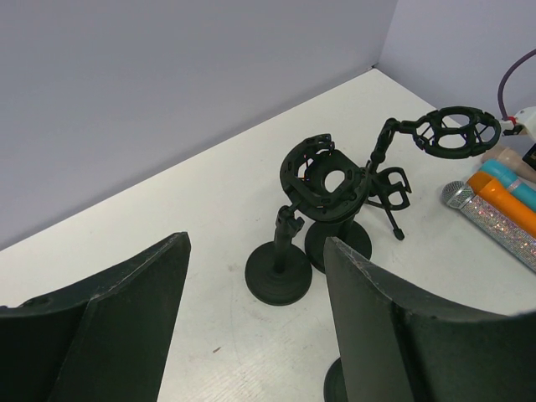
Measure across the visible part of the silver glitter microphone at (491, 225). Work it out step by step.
Actual span ≈ 4.2 cm
Edge pixels: (486, 233), (501, 214)
Span in pixels = √((501 − 486)² + (233 − 214)²) = 24 px
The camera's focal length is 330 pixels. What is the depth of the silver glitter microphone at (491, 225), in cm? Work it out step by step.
Distance from the camera = focal length × actual span ÷ span in pixels = 330 × 4.2 ÷ 24 = 57.8 cm
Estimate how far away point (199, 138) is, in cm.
68.3
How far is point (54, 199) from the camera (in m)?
0.565
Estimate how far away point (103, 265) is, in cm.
55.3
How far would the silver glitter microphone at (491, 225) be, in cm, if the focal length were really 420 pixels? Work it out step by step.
Distance from the camera = focal length × actual span ÷ span in pixels = 420 × 4.2 ÷ 24 = 73.5 cm
